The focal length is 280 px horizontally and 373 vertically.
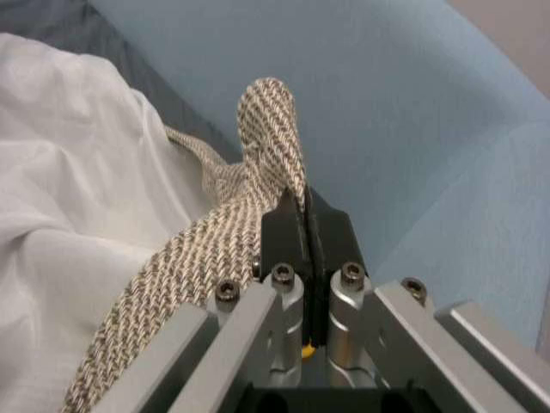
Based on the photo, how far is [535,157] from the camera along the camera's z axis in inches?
15.11

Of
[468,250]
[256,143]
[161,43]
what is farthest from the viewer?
[161,43]

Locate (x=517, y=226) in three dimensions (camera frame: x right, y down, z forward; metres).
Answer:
(0.304, 0.018, 0.340)

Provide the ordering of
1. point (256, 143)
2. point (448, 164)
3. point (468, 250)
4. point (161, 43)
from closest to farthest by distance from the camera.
point (256, 143), point (468, 250), point (448, 164), point (161, 43)

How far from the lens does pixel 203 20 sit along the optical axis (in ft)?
1.954

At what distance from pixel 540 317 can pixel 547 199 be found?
0.443 ft

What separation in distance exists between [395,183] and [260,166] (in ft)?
1.440

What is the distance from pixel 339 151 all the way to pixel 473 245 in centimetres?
26.2

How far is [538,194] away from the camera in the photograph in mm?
359

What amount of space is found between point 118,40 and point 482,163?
78.5cm

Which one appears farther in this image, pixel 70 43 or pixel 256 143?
pixel 70 43

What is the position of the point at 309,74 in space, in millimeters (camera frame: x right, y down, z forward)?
(72, -188, 528)

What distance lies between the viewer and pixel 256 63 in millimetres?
570

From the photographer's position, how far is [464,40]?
442mm

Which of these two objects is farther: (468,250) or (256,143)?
(468,250)

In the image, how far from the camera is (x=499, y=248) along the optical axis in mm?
330

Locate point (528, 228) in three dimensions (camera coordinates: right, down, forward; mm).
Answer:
(316, 20, 338)

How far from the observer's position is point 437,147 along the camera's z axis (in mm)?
465

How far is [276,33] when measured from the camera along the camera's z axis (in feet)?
1.753

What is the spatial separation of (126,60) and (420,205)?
67.5cm

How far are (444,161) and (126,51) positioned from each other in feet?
2.343

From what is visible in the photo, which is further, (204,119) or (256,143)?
(204,119)

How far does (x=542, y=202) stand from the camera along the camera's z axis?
35.5cm
